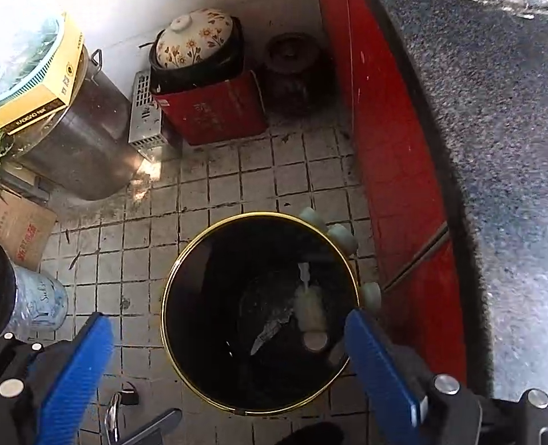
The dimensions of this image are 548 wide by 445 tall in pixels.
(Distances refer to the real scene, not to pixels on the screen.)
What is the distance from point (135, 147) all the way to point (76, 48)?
1.195ft

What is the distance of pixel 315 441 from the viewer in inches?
27.67

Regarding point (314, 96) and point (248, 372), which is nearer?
point (248, 372)

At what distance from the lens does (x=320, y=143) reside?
1004 mm

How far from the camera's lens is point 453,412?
6.6 centimetres

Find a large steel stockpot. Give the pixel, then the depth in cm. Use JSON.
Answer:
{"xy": [80, 148], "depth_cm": 86.4}

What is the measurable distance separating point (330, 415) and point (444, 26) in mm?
850

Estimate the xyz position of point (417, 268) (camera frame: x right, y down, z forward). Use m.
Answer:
(0.165, 0.051, 0.374)

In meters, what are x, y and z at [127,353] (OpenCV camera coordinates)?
(-0.422, 0.389, 0.912)

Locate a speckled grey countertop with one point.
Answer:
[544, 125]

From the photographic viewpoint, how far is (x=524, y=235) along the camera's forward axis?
120 mm

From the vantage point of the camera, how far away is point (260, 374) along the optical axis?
0.54m

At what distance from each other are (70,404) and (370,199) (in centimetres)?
70.7

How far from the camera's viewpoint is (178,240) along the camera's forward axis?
996 millimetres

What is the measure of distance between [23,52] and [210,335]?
734mm

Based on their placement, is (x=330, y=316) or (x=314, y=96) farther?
(x=314, y=96)

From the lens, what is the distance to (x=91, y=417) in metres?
0.87

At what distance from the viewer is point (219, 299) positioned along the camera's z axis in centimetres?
56.4

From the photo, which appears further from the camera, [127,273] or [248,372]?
[127,273]
